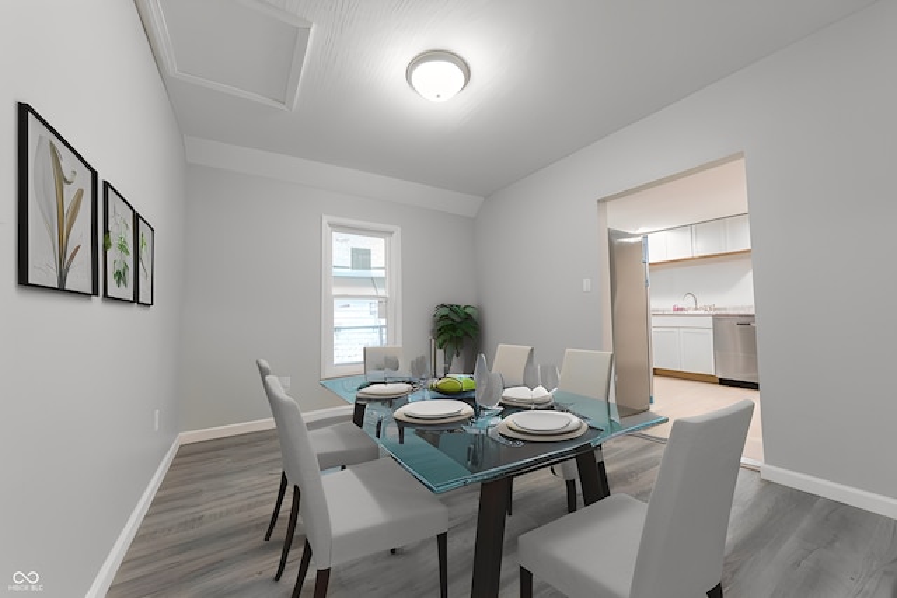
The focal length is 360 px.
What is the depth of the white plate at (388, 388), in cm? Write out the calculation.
Edges: (359, 390), (413, 388)
Physical size ≈ 28.8 cm
Size in pixels = √((413 - 359)² + (390 - 388)²) = 54 px
Distance from the camera = focal length × physical size / size in pixels = 360 × 28.8 / 54 = 192.0 cm
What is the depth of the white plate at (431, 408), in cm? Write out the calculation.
Edges: (398, 410), (472, 408)
Physical size ≈ 31.3 cm
Size in pixels = √((472 - 398)² + (410 - 408)²) = 74 px
Distance from the camera = focal length × physical size / size in pixels = 360 × 31.3 / 74 = 152.3 cm
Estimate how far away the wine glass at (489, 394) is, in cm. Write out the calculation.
Edges: (492, 371), (485, 416)
Physical size ≈ 18.9 cm
Size in pixels = √((492 - 485)² + (416 - 371)²) = 46 px
Distance from the camera = focal length × physical size / size in pixels = 360 × 18.9 / 46 = 147.9 cm
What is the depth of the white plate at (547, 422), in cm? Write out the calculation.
Edges: (505, 422), (580, 422)
Physical size ≈ 27.7 cm
Size in pixels = 580 - 505 = 75 px
Distance from the camera = focal length × physical size / size in pixels = 360 × 27.7 / 75 = 133.0 cm
